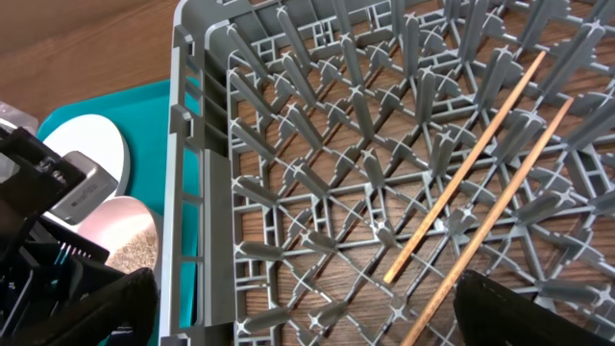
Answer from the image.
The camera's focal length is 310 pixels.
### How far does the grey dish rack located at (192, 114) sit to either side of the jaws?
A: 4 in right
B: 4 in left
B

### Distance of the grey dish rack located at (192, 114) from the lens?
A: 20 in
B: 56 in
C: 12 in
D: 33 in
C

